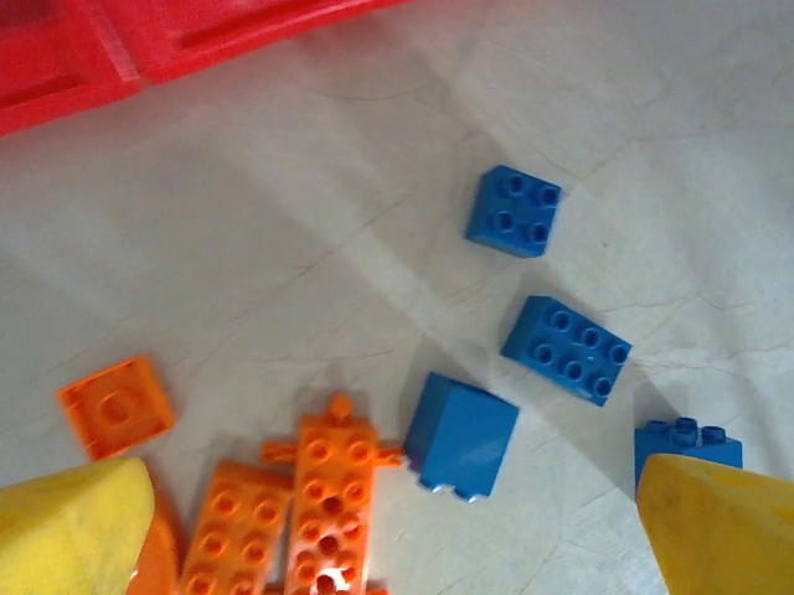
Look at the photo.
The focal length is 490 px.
How wide is the orange square @ (117, 409) from the gripper's point of view, in cm? Just the number.
Answer: 3.4
Could a parallel gripper set to 8cm close around the settled blue brick @ (514, 211)? (Y/N)
Answer: Y
Planning a pinch grasp on the small blue studded plastic brick @ (462, 427): how wide is it, in cm? Just the number.
Answer: 4.2
